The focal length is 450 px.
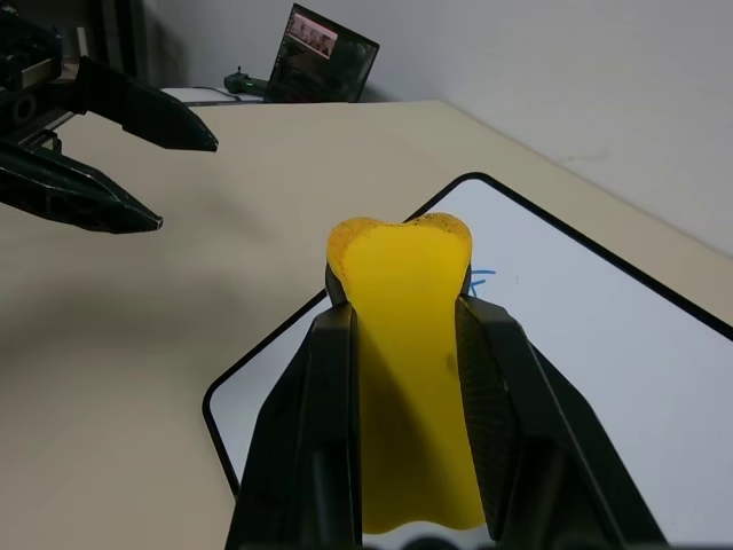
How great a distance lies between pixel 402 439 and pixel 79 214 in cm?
14.1

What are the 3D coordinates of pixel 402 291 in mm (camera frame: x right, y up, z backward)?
(9, -4, -102)

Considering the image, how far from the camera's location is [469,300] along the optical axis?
9.9 cm

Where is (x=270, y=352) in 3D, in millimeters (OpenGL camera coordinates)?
(-49, -42, -245)

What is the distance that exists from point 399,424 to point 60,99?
21.7cm

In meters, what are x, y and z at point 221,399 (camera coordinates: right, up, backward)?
(-0.074, -0.067, -0.241)

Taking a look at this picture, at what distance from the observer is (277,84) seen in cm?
101.2

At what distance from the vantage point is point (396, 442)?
93mm

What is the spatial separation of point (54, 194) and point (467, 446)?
0.156 meters

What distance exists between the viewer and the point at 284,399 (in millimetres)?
69

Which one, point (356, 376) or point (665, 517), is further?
point (665, 517)

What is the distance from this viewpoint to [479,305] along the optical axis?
0.097m

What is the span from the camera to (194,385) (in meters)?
0.262

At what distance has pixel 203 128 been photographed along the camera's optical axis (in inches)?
9.36

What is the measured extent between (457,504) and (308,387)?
4.6 centimetres

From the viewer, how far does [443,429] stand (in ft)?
0.309

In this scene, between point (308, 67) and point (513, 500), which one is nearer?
point (513, 500)

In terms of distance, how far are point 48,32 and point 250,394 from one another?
19.0 centimetres

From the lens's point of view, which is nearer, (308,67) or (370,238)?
(370,238)

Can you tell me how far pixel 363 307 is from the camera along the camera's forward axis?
100 mm

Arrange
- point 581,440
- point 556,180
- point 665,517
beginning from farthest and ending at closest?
point 556,180, point 665,517, point 581,440

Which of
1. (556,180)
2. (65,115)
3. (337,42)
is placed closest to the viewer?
(65,115)

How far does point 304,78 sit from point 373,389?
0.978 meters
